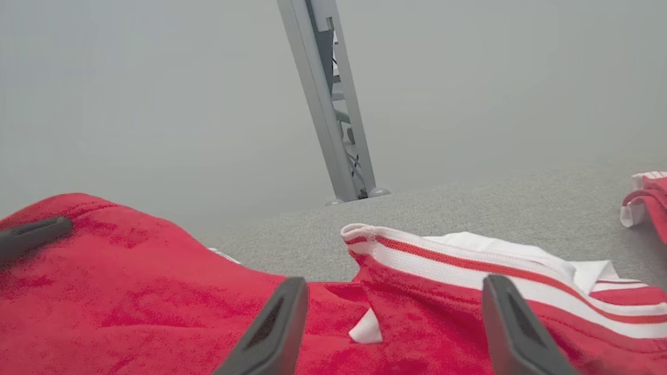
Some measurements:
Give an estimate of the distance between the garment at (196,357) and the spot at pixel (503,221).
Answer: about 22.3 centimetres
need distance the spot at pixel (315,77) to the spot at pixel (445,272)
Answer: about 54.2 centimetres
What's the z-distance of the spot at pixel (445,272) from the camera?
Answer: about 15.5 centimetres
Figure out whether the garment at (196,357) or the spot at pixel (47,282) is nearer the camera.
Answer: the garment at (196,357)
